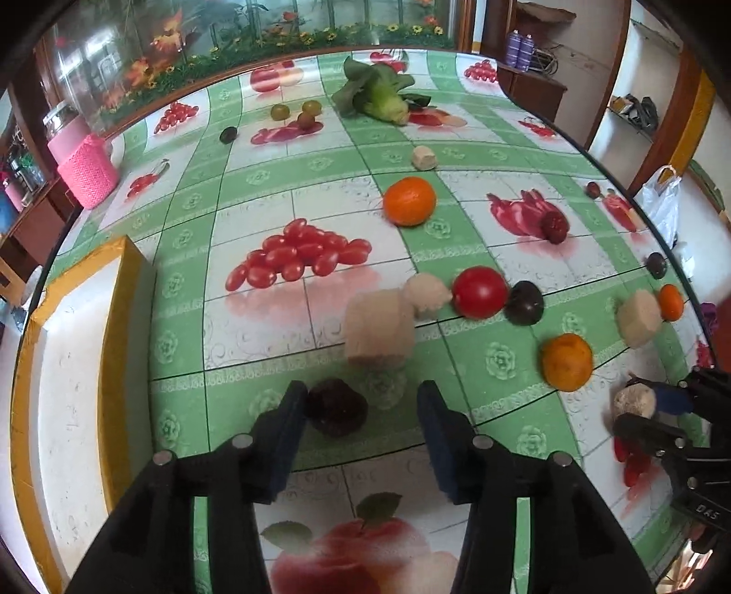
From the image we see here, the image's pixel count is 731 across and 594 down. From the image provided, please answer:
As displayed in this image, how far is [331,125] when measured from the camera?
10.85 inches

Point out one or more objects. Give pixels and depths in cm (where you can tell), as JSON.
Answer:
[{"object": "dark red fruit", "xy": [336, 407], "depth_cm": 11.2}, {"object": "yellow-edged box", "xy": [110, 347]}, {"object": "pink jar", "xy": [85, 160]}, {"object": "pale cube", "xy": [379, 327], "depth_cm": 12.1}, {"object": "chunk", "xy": [633, 402]}, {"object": "tomato", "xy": [480, 293], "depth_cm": 13.5}]

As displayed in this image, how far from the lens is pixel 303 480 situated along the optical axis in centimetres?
11.4

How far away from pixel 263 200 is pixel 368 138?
13.8 cm

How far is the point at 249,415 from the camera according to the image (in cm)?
12.9

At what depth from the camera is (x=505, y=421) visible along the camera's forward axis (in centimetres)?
12.4

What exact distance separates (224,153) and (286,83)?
21.3cm

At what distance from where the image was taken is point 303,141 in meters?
0.26

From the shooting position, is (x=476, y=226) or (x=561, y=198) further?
(x=561, y=198)

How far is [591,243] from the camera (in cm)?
18.6

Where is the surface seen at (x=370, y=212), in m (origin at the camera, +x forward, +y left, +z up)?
(0.194, -0.007, 0.074)

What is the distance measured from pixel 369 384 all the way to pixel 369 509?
0.06 m

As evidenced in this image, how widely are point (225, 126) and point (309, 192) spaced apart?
256 mm

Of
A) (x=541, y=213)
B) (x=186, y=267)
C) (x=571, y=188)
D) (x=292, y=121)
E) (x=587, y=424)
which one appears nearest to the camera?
(x=587, y=424)

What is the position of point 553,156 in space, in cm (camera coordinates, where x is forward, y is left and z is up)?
(26.2, -25.4, 20.9)

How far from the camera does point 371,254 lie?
6.90 inches

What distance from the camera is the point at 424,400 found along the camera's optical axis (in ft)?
0.34

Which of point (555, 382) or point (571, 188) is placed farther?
point (571, 188)
